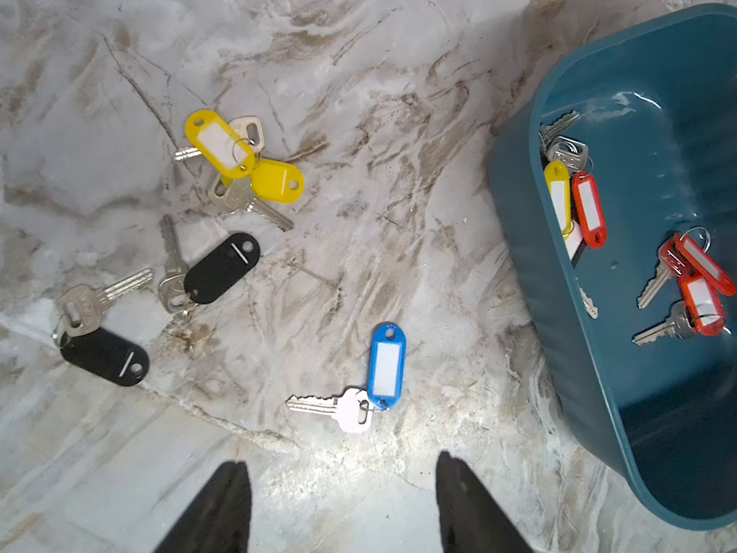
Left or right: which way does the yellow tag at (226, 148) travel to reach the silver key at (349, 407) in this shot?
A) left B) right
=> B
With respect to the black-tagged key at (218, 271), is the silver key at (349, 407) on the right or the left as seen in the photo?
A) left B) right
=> B
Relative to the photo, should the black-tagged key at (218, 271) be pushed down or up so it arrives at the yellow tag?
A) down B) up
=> B
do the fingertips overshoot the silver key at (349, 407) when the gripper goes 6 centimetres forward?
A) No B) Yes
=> A
